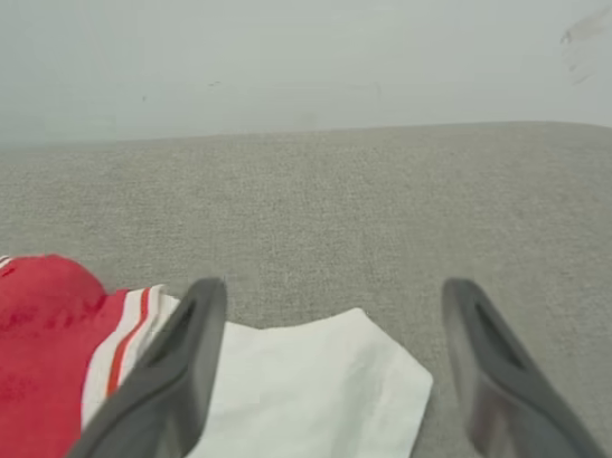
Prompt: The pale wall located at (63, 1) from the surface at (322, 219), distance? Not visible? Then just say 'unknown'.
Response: about 0.350m

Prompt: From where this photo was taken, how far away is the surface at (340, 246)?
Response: about 0.284m

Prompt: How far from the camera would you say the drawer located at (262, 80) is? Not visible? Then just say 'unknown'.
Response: unknown

